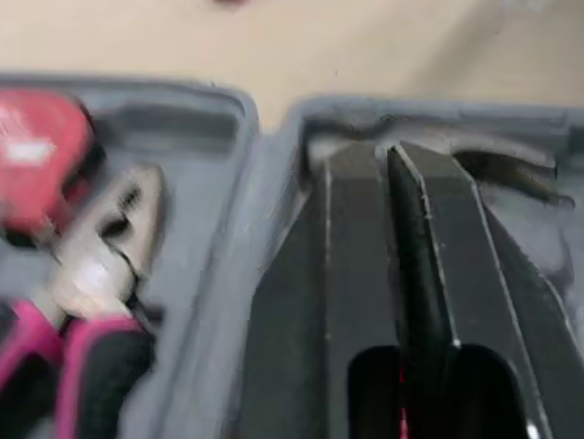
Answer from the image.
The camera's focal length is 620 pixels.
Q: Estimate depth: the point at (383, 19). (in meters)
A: About 0.287 m.
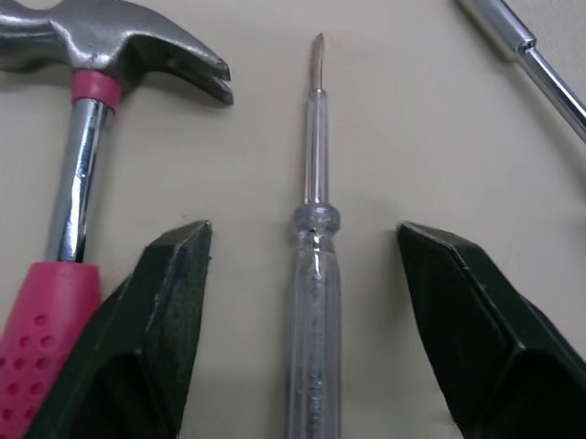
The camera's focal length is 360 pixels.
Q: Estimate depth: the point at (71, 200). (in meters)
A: About 0.090 m.
